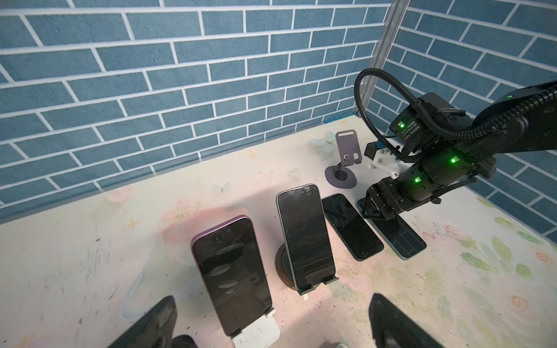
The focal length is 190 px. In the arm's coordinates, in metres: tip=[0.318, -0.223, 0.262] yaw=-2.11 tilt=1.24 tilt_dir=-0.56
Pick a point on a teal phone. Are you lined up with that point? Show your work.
Teal phone: at (401, 237)
Spot straight below the gripper: below the image
Gap right in the image ≈ 0.287 m
Gap up in the image ≈ 0.180 m
Image right, in the arm's axes = (cos(yaw), sin(yaw)) = (cos(-2.11), sin(-2.11)) = (-0.513, -0.858)
Image up, in the arm's axes = (-sin(yaw), cos(yaw)) = (0.858, -0.513)
Move = gap right × image right + gap up × image up = 0.287 × (-0.513, -0.858) + 0.180 × (0.858, -0.513) = (0.007, -0.339) m
Goal = tip + move = (0.318, -0.223) + (0.007, -0.339) = (0.325, -0.562) m
Length of the move = √(0.007² + (-0.339)²) = 0.339 m
Lined up (within 0.02 m)? 0.339 ≥ 0.02, so no
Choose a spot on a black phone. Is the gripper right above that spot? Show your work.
Black phone: at (350, 229)
Spot straight below the gripper: below the image
Gap right in the image ≈ 0.184 m
Gap up in the image ≈ 0.195 m
Image right, in the arm's axes = (cos(yaw), sin(yaw)) = (cos(-2.11), sin(-2.11)) = (-0.513, -0.858)
Image up, in the arm's axes = (-sin(yaw), cos(yaw)) = (0.858, -0.513)
Move = gap right × image right + gap up × image up = 0.184 × (-0.513, -0.858) + 0.195 × (0.858, -0.513) = (0.073, -0.258) m
Goal = tip + move = (0.318, -0.223) + (0.073, -0.258) = (0.391, -0.481) m
Length of the move = √(0.073² + (-0.258)²) = 0.268 m
Lined up (within 0.02 m)? 0.268 ≥ 0.02, so no
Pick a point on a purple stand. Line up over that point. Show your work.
Purple stand: at (346, 150)
Spot straight below the gripper: below the image
Gap right in the image ≈ 0.188 m
Gap up in the image ≈ 0.349 m
Image right, in the arm's axes = (cos(yaw), sin(yaw)) = (cos(-2.11), sin(-2.11)) = (-0.513, -0.858)
Image up, in the arm's axes = (-sin(yaw), cos(yaw)) = (0.858, -0.513)
Move = gap right × image right + gap up × image up = 0.188 × (-0.513, -0.858) + 0.349 × (0.858, -0.513) = (0.203, -0.340) m
Goal = tip + move = (0.318, -0.223) + (0.203, -0.340) = (0.521, -0.563) m
Length of the move = √(0.203² + (-0.340)²) = 0.396 m
Lined up already (within 0.02 m)? 0.396 ≥ 0.02, so no
